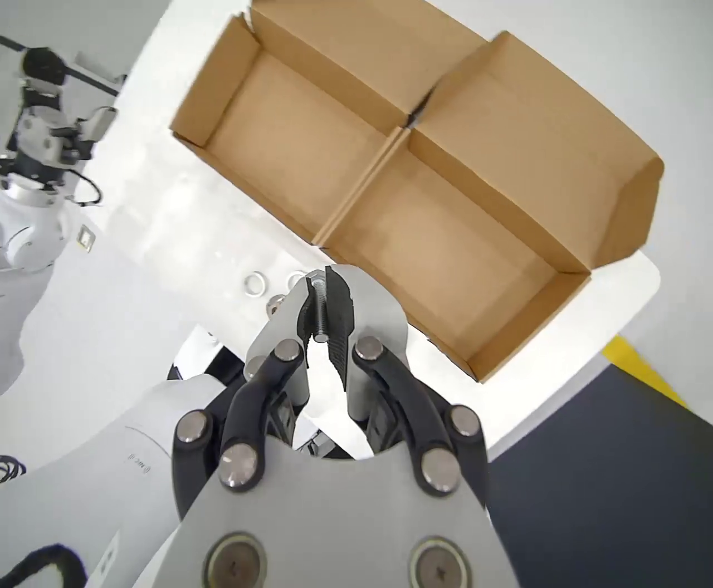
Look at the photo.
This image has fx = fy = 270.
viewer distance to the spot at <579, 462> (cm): 80.6
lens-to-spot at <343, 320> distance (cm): 10.8
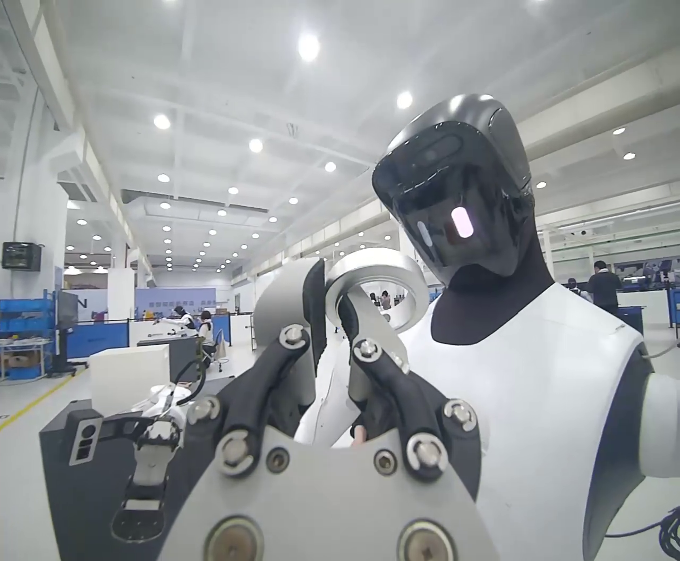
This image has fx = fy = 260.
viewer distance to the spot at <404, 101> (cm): 407.5
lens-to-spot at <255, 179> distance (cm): 595.8
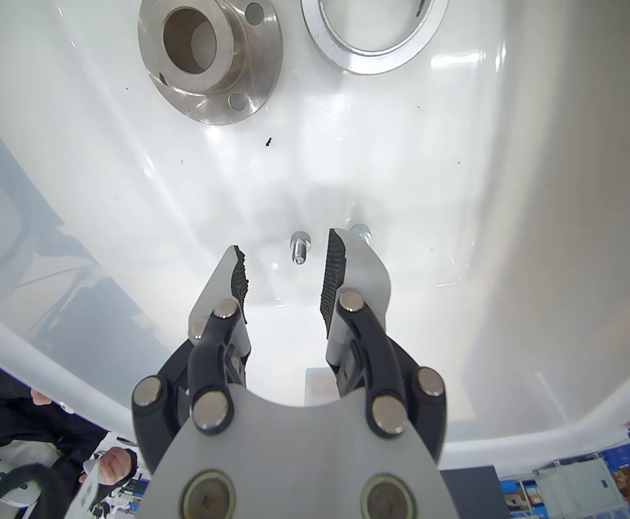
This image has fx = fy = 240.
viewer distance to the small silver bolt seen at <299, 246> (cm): 14.0
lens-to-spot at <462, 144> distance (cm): 10.6
